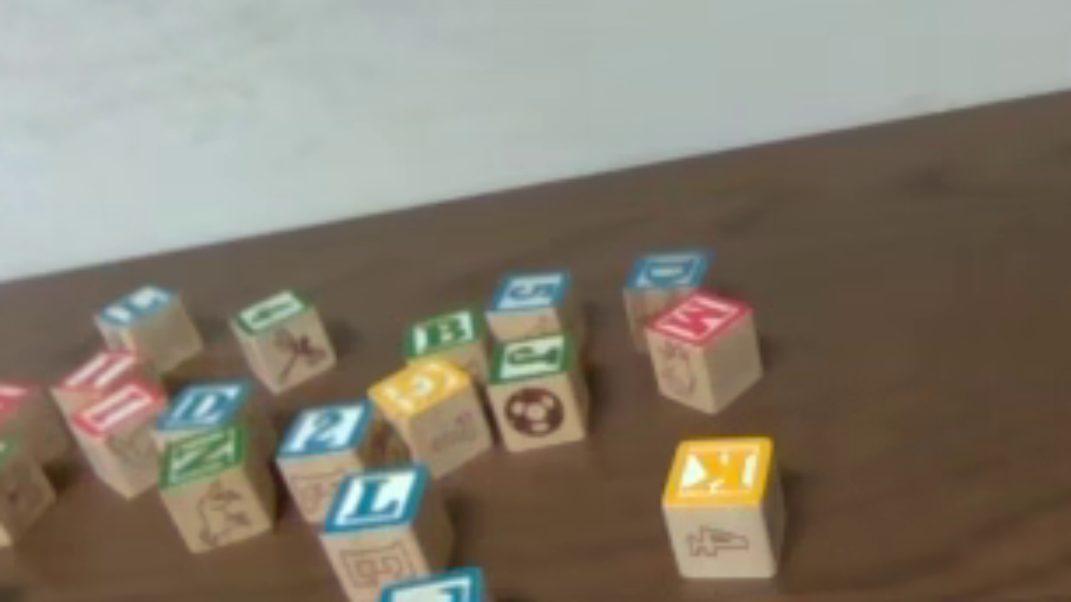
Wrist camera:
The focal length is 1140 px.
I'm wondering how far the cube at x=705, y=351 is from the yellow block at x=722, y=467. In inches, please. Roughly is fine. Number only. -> 3
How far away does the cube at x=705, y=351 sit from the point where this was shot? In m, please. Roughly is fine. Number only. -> 0.40
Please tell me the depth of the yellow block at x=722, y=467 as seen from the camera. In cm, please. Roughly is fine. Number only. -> 34
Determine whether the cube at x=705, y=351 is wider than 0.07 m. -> no
